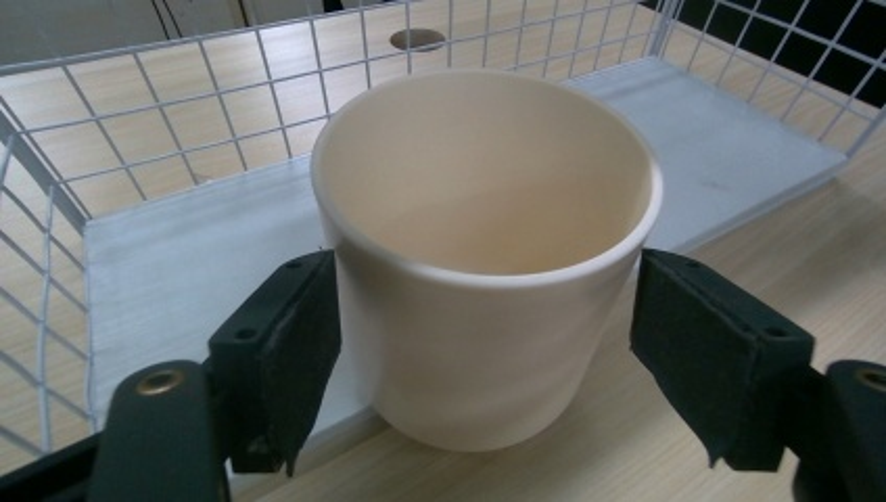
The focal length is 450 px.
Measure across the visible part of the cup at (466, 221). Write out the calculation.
Actual size ≈ 12.0 cm
Endpoints: (380, 413), (532, 78)
Size in the image = sqrt((532 - 380)^2 + (413 - 78)^2) = 368 px
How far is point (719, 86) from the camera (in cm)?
34.3
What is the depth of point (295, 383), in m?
0.075
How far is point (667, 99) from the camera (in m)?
0.307
